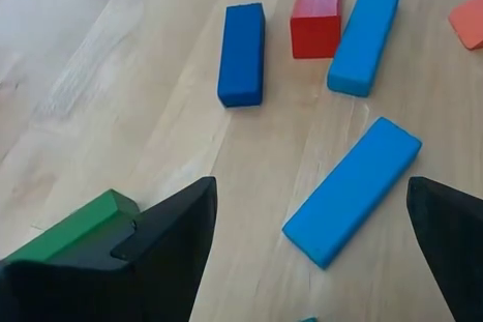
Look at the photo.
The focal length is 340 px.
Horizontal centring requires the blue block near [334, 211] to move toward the left.
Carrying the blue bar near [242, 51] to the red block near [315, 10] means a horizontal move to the right in the frame.
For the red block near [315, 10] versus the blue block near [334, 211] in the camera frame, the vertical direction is up.
